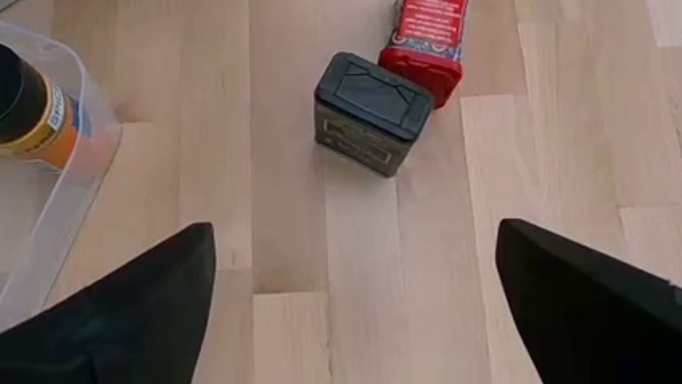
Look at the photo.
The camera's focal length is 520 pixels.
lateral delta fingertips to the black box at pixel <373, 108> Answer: 2.5cm to the right
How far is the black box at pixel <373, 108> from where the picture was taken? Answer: 26.8cm
